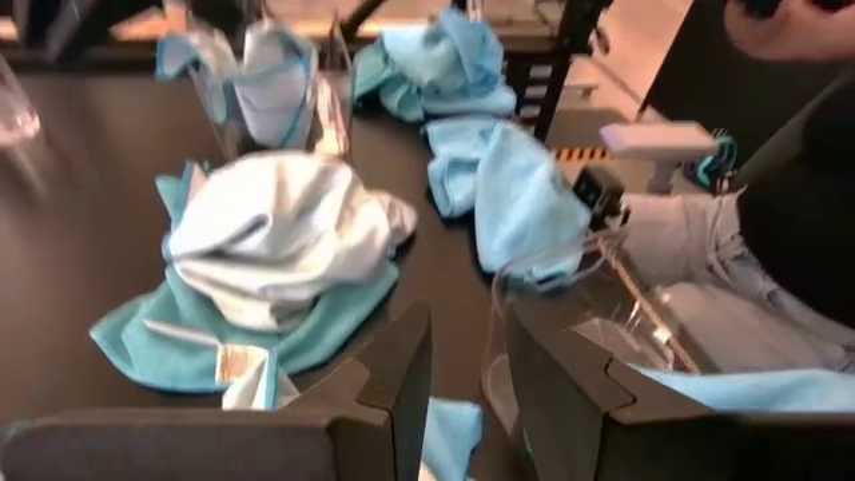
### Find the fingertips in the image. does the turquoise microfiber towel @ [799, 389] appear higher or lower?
lower

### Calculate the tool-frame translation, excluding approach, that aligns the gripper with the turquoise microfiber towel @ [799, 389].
199 mm to the right, 105 mm down

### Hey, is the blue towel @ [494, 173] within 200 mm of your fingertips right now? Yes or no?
no

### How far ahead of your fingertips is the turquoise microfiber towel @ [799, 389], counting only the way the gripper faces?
about 105 mm

